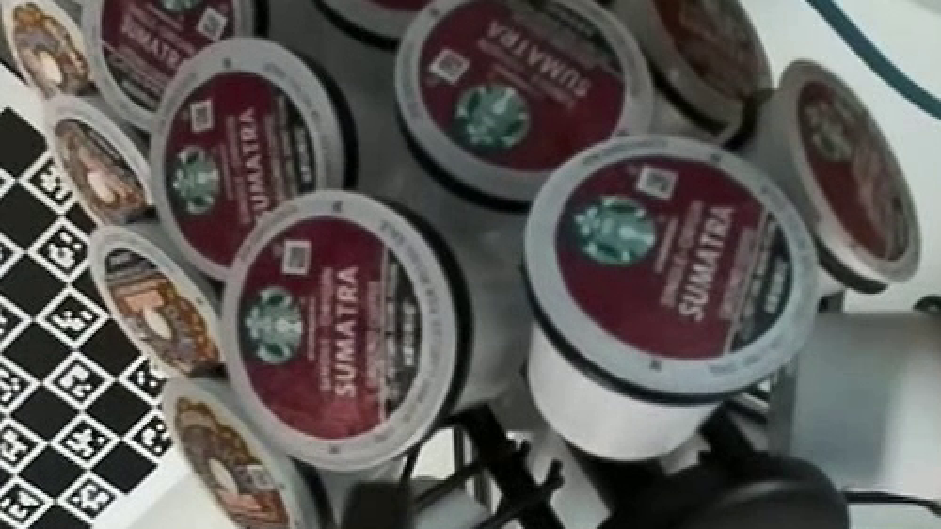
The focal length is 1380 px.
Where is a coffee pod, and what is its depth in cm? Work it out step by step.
Position in the image: (667, 249)
Edges: (668, 138), (674, 446)
Apparent size = √((674 - 668)² + (446 - 138)²) = 308 px
Physical size ≈ 5.3 cm
Distance = focal length · physical size / apparent size = 1380 · 5.3 / 308 = 23.7 cm
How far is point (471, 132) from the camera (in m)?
0.260
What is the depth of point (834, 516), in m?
0.277
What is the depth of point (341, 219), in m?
0.246
